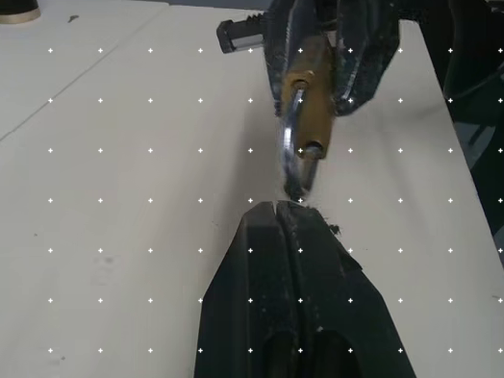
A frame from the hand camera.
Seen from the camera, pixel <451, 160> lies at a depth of 29.2 cm.
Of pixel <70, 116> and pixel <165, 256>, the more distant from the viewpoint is pixel <70, 116>.
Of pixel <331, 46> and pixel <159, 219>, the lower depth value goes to pixel <331, 46>.
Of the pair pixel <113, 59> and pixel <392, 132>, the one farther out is pixel <113, 59>.
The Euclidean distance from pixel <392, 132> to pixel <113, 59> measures 30.3 cm.
